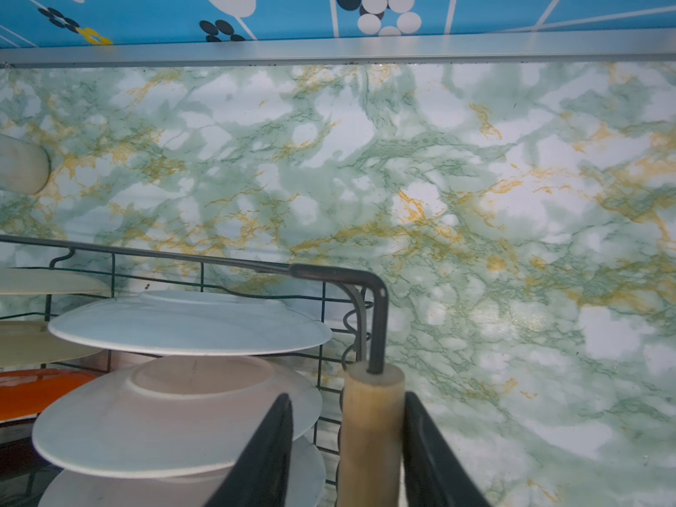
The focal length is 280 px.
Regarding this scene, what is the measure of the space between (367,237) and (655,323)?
24.7 centimetres

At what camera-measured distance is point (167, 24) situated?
0.34 meters

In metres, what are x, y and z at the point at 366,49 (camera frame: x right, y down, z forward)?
(0.031, -0.206, 0.299)

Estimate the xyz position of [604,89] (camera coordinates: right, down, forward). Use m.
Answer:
(0.233, -0.135, 0.238)

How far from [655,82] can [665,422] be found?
0.27 m

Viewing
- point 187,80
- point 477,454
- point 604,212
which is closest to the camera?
point 604,212

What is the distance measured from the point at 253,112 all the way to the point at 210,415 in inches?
11.04

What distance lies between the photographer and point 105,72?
368 millimetres

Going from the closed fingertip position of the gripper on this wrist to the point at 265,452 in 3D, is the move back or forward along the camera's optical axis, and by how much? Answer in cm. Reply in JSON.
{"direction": "back", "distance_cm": 2.2}

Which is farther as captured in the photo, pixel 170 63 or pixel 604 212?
pixel 170 63

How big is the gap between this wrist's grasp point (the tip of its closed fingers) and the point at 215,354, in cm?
7.6

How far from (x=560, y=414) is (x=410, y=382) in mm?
126

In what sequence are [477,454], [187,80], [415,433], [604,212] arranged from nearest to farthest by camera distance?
[415,433], [604,212], [477,454], [187,80]

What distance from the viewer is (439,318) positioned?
267 mm

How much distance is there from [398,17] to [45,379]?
48.9 cm

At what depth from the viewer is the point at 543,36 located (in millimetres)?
260

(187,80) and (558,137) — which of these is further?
(187,80)

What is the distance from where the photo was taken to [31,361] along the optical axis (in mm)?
246

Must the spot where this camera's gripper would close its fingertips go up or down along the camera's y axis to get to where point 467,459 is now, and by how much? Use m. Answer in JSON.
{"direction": "down", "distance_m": 0.129}

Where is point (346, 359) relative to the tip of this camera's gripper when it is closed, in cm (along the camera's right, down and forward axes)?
(0.9, 5.1, 19.1)

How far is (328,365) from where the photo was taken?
0.958 feet

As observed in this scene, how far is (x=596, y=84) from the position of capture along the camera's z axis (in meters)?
0.24

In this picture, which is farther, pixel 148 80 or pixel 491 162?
pixel 148 80

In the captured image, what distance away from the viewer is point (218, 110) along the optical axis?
0.33 meters

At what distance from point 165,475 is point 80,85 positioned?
0.47 metres

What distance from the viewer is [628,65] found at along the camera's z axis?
234 millimetres

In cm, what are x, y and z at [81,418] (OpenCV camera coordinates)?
(-14.2, 8.6, 16.3)
